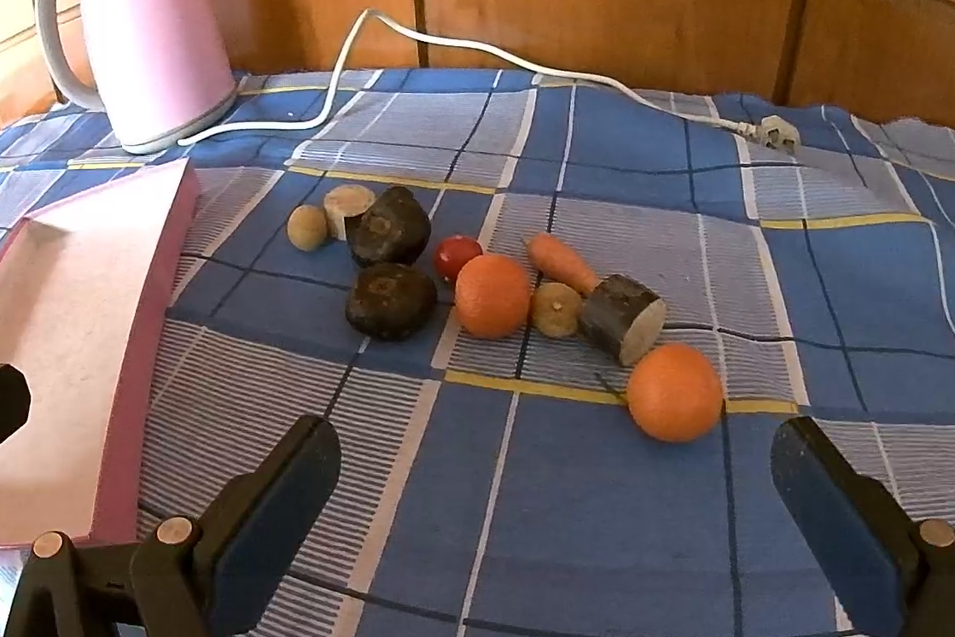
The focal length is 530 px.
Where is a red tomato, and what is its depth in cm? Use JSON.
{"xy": [454, 250], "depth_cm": 27.3}
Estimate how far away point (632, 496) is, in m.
0.186
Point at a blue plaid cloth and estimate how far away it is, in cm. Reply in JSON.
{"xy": [521, 586], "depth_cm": 15.5}
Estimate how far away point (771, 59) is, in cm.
48.4
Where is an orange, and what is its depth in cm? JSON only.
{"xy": [492, 285], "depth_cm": 23.5}
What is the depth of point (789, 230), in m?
0.329
